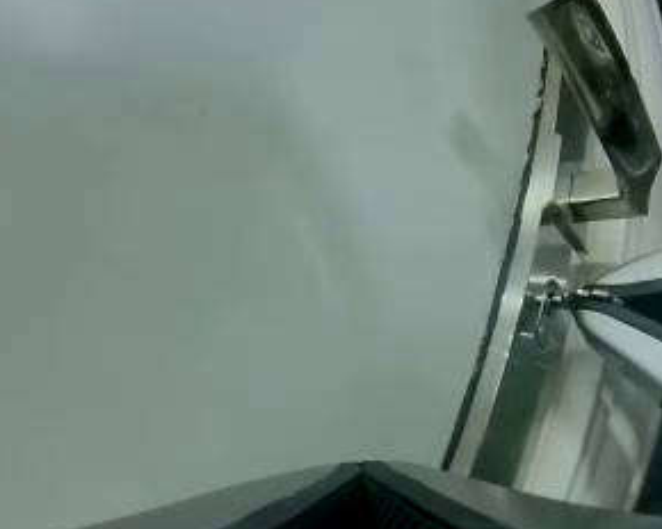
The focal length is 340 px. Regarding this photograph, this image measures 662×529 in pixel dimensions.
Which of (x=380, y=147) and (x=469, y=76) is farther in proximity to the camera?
(x=469, y=76)

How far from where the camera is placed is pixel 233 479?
0.317ft

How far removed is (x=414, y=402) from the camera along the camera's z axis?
13.3cm

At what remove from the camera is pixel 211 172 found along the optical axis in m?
0.099

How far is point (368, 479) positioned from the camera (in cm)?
9.2

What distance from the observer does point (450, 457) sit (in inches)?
5.64

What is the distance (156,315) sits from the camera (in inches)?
3.55

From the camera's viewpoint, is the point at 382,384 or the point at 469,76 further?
the point at 469,76

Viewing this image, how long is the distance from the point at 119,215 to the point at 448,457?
0.537 feet

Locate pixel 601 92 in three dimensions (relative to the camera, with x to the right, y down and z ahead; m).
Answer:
(0.107, -0.073, 0.109)

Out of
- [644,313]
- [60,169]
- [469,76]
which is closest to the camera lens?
[60,169]

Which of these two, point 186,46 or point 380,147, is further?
point 380,147

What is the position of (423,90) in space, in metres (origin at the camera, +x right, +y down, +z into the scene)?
(0.039, -0.077, 0.140)

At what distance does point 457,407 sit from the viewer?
0.145 metres

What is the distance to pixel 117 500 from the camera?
7.9 cm

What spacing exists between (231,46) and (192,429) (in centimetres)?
11.9

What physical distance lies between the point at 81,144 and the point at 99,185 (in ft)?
0.041

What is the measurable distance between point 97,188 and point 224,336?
0.178ft

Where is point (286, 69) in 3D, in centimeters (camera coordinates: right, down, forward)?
(-1.6, -6.6, 11.0)

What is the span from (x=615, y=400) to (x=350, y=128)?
232mm

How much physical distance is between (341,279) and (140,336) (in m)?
0.065

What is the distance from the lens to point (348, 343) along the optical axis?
11.9 cm

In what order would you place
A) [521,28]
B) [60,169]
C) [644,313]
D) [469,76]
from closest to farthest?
[60,169] → [644,313] → [469,76] → [521,28]
